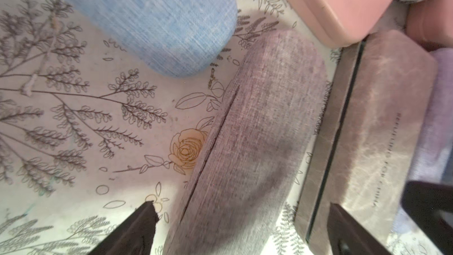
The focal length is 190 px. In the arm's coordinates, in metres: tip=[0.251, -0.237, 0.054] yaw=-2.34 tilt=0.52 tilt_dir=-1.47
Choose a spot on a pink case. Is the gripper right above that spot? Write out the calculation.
Pink case: pixel (449, 19)
Spot straight below the gripper: (243, 203)
Offset right in the picture ≈ 0.182 m
Offset up in the picture ≈ 0.108 m
Picture right, in the arm's axes = (cos(yaw), sin(yaw)) = (cos(-2.34), sin(-2.34)) = (-0.696, -0.718)
Picture up, in the arm's axes = (-sin(yaw), cos(yaw)) = (0.718, -0.696)
Move = offset right × picture right + offset up × picture up = 0.182 × (-0.696, -0.718) + 0.108 × (0.718, -0.696) = (-0.049, -0.206) m
Goal = tip + move = (0.251, -0.237) + (-0.049, -0.206) = (0.202, -0.443) m
Distance to move = √((-0.049)² + (-0.206)²) = 0.212 m
Lined up (within 0.02 m)? 0.212 ≥ 0.02, so no
